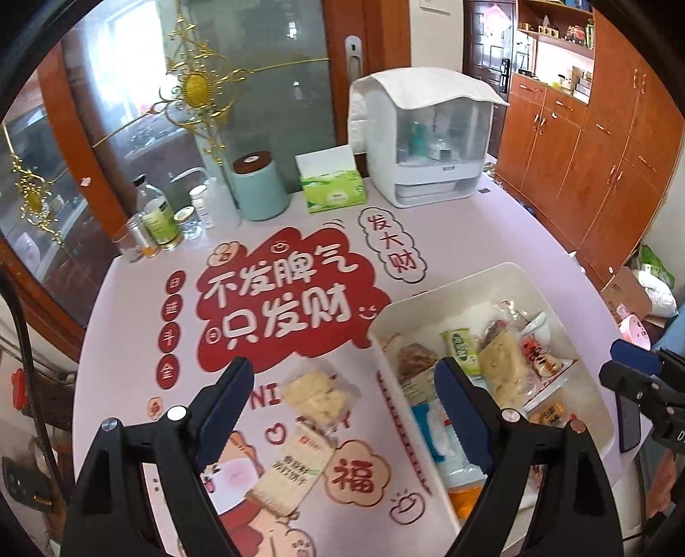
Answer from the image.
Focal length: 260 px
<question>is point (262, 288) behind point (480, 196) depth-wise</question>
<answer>no</answer>
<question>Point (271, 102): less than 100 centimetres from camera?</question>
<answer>yes</answer>
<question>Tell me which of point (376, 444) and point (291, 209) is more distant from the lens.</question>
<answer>point (291, 209)</answer>
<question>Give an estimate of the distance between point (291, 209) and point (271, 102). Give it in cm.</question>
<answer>26.3 centimetres</answer>
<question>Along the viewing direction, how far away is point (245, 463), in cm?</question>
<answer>26.9 centimetres</answer>
